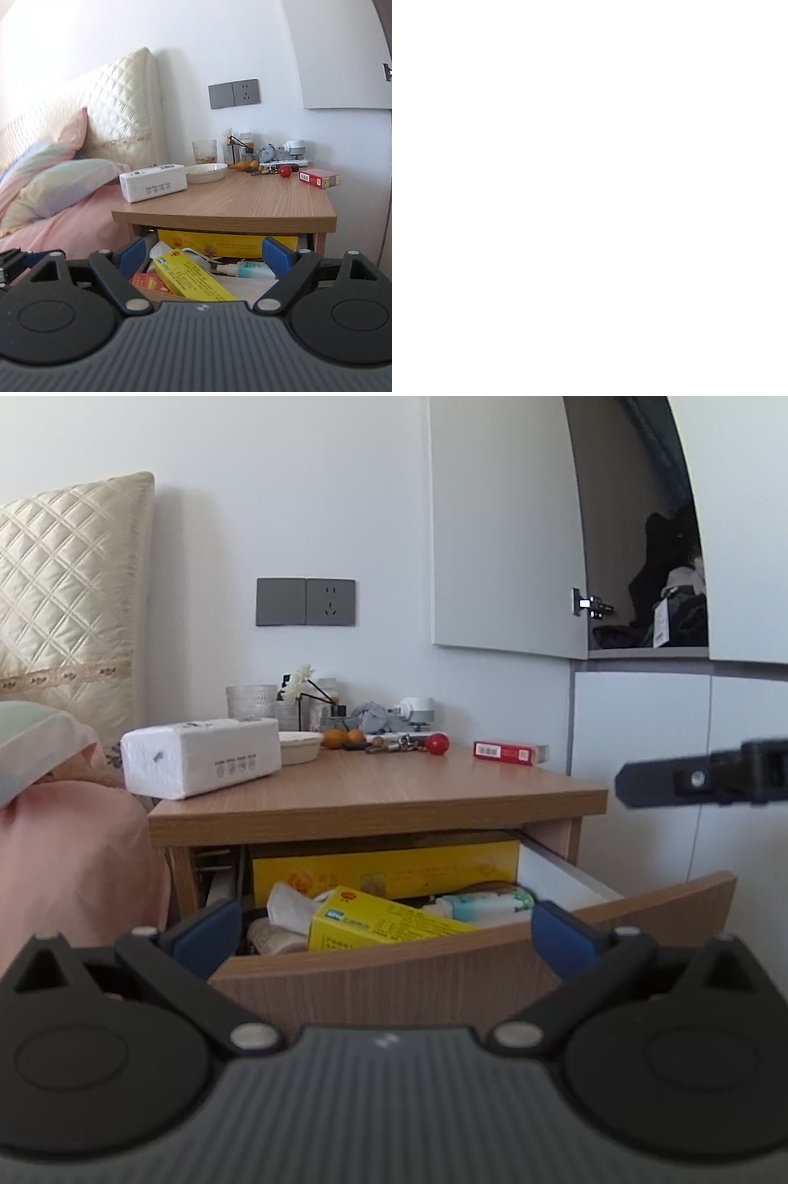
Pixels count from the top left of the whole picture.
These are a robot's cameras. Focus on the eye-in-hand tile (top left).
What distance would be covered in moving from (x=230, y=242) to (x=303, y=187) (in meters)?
0.180

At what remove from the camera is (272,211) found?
31.8 centimetres

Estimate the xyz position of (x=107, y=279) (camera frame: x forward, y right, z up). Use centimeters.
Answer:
(7.1, -3.2, -2.9)

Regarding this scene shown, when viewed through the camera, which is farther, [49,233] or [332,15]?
[332,15]

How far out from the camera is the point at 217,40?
2.145ft

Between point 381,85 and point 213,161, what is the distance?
629 millimetres

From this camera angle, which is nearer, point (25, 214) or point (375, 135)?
point (25, 214)

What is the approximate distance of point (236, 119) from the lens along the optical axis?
0.724m

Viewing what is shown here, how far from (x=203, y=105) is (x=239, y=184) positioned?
393 mm

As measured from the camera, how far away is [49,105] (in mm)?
909

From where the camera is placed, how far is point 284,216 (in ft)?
0.967

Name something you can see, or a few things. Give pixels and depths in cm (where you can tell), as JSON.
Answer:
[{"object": "small white bottle", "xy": [249, 268], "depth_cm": 36.4}, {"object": "glass", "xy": [204, 151]}, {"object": "red ball", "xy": [285, 171], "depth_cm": 49.9}, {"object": "red cigarette box", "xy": [320, 178], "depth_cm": 38.2}, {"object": "bowl", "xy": [206, 172], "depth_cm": 54.3}, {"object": "yellow box", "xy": [191, 279], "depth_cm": 32.2}]

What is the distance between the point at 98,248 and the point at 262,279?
14.40 inches

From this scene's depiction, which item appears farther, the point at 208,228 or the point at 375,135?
the point at 375,135

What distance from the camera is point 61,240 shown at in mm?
416

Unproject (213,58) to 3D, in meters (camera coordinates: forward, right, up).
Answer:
(0.682, 0.057, 0.482)

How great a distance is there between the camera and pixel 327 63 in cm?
52.3

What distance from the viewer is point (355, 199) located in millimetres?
641
